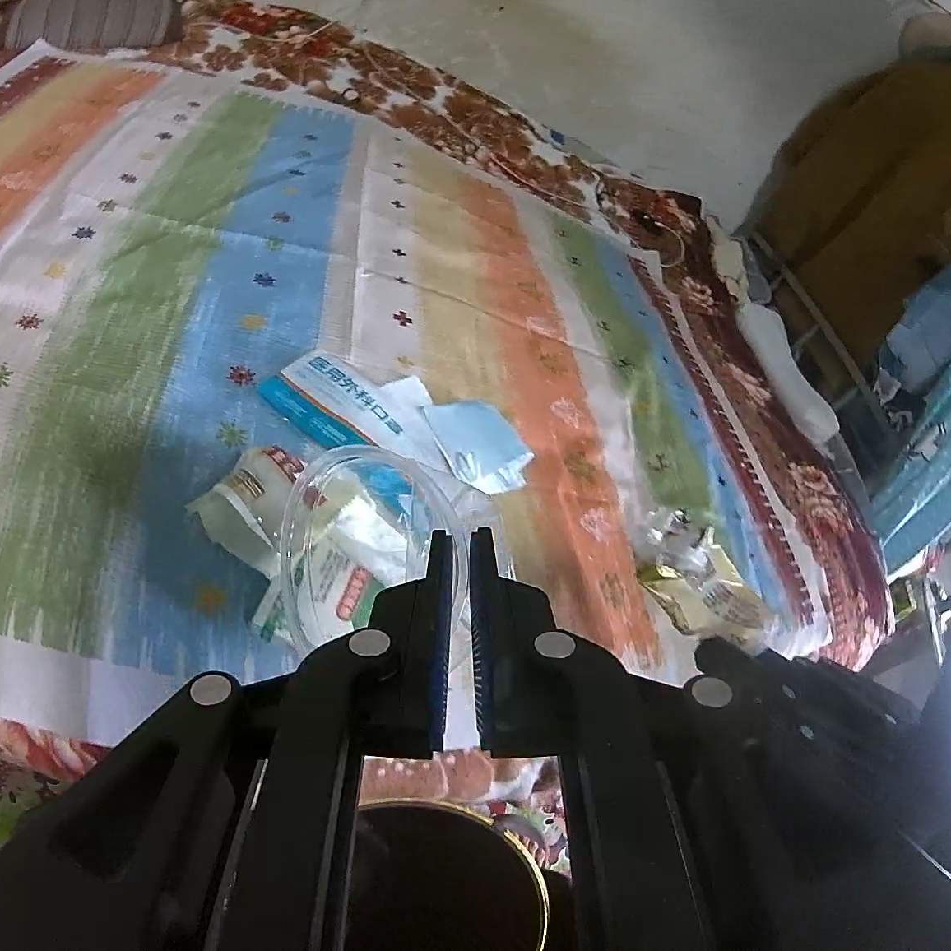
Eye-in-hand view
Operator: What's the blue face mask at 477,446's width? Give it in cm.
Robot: 9.6
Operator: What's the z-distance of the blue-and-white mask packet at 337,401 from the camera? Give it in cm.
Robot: 37.8
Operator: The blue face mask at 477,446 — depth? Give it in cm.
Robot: 42.5
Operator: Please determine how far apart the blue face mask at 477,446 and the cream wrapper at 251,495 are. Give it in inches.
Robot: 8.7
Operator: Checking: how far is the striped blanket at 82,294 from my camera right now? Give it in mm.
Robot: 321
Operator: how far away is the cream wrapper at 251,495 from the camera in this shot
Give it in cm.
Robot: 24.1
